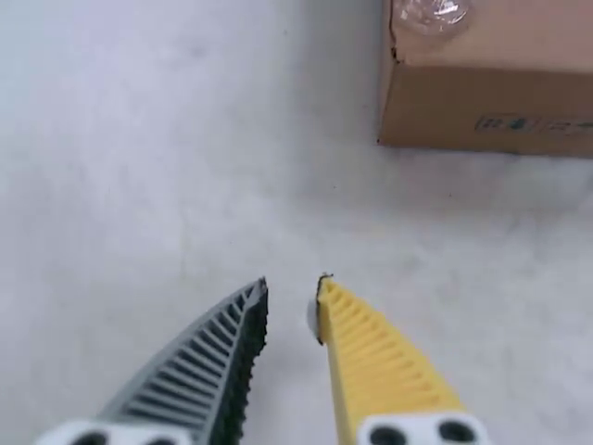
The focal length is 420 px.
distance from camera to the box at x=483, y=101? 14.9 cm.
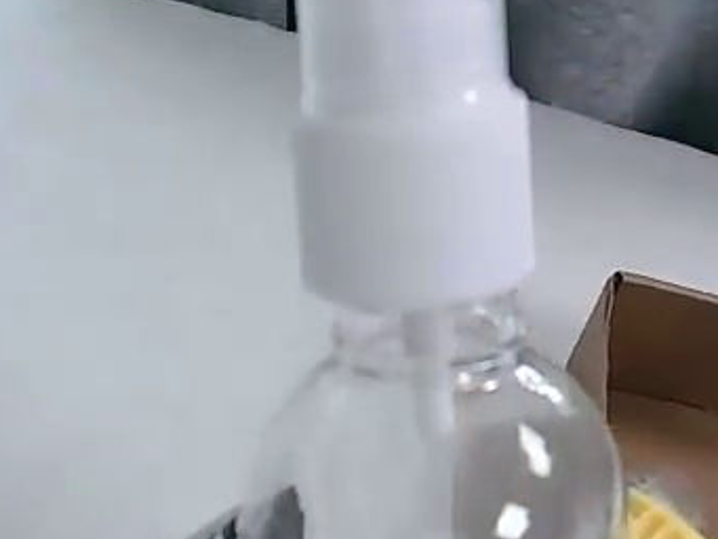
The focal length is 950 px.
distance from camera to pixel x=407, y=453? 9.7 cm.
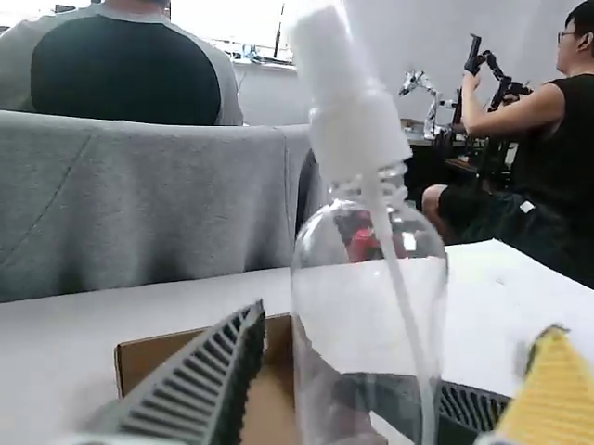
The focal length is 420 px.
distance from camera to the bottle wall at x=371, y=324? 9.7 cm.
